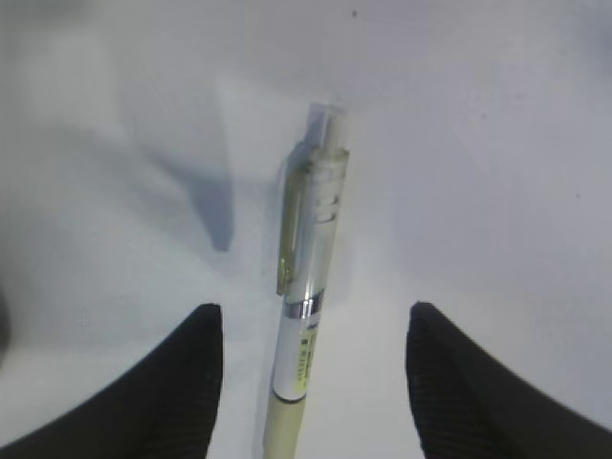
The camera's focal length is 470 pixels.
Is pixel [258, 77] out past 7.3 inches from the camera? no
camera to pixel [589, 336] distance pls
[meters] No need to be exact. 0.16 meters
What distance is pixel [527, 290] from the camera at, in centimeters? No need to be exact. 15 centimeters
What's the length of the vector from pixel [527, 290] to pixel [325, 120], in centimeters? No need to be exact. 9 centimeters
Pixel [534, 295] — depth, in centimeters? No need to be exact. 15 centimeters
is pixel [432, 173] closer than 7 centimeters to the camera no
